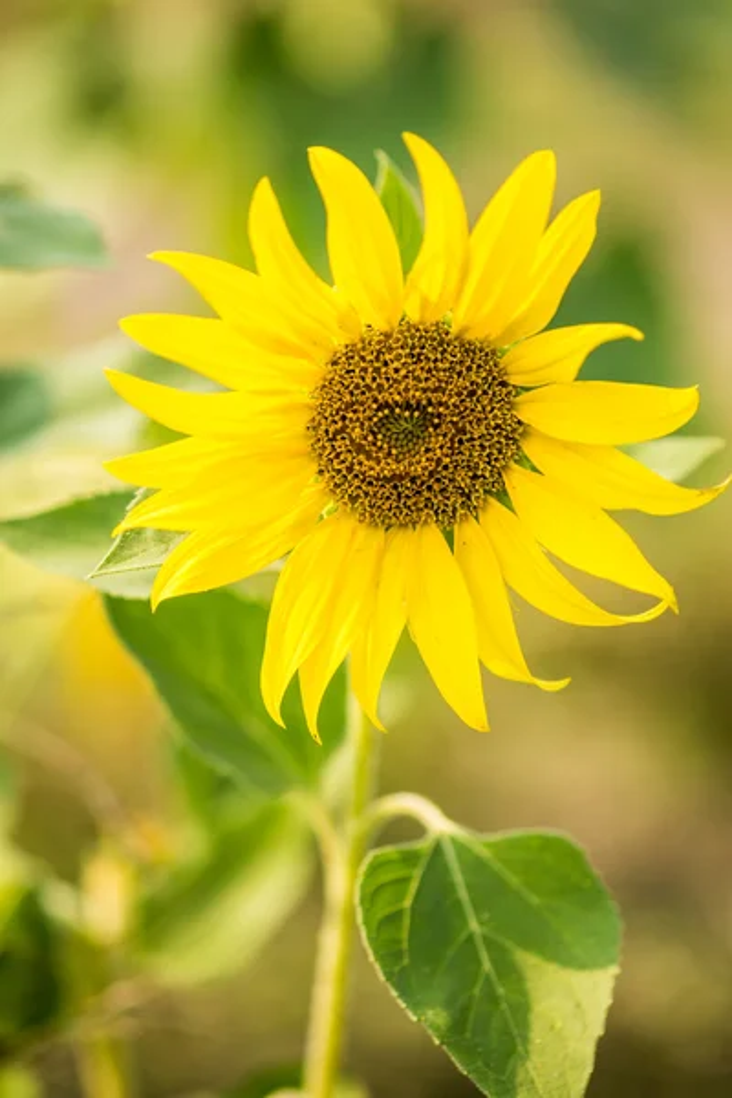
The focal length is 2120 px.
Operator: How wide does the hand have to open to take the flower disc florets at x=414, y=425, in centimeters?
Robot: 4.9 centimeters
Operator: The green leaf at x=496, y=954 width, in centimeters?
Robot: 5.5 centimeters
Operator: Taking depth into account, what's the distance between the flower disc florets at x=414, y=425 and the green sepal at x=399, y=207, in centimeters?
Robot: 5.3 centimeters
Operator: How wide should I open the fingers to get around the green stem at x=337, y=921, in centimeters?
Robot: 0.8 centimeters
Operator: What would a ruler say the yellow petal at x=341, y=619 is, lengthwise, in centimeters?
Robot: 4.8 centimeters
